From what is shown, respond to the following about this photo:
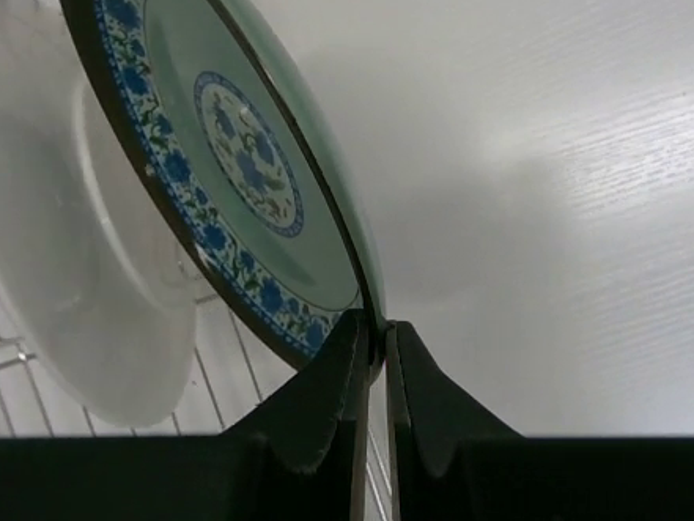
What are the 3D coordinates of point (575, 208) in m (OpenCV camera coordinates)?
(0.123, -0.028, 0.326)

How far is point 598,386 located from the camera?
332 millimetres

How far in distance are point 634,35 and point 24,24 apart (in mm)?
288

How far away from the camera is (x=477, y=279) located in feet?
1.13

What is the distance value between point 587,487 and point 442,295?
0.32 metres

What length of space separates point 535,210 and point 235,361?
0.668 feet

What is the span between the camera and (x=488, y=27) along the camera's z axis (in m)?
0.33

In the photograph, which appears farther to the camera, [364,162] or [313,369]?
[364,162]

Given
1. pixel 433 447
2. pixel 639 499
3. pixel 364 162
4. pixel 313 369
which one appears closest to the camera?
pixel 639 499

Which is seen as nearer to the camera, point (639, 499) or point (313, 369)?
point (639, 499)

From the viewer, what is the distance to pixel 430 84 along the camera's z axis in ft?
1.12

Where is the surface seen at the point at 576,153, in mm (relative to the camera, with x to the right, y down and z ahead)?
(123, -57, 323)

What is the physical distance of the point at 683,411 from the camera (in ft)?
1.05

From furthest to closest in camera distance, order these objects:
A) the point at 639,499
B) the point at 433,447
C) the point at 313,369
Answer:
the point at 313,369 → the point at 433,447 → the point at 639,499

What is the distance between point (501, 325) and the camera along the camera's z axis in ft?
1.13

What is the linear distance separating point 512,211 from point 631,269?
7.0 cm

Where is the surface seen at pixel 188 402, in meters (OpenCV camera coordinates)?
(-0.101, 0.090, 0.403)

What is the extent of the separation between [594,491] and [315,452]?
44 mm

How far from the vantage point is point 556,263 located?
33.2 centimetres

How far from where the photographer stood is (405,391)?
0.09 meters

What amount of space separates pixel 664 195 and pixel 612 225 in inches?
1.19

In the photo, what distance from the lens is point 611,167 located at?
1.046 feet

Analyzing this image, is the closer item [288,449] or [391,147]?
[288,449]
